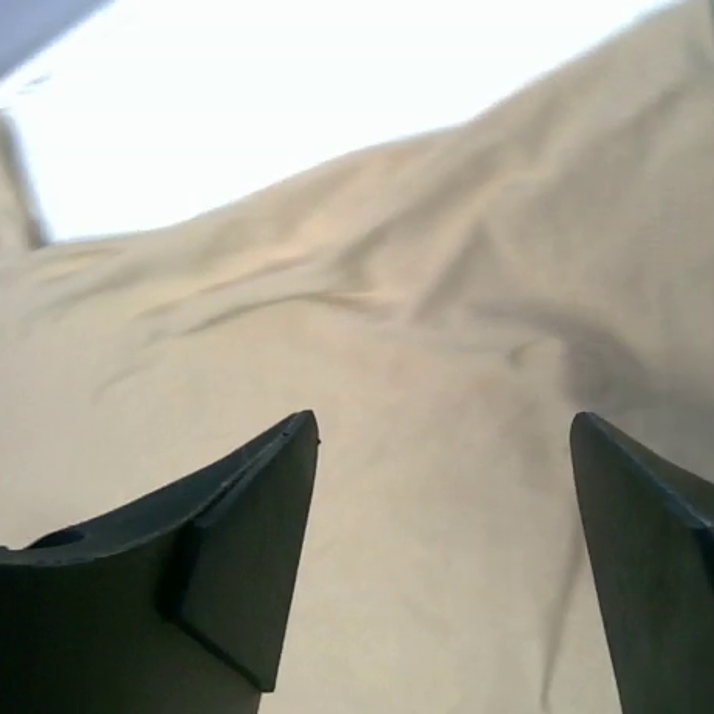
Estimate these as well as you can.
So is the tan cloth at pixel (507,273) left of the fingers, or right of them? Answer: Going by the photo, right.
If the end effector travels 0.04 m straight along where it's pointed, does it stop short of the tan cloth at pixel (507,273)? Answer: Yep.
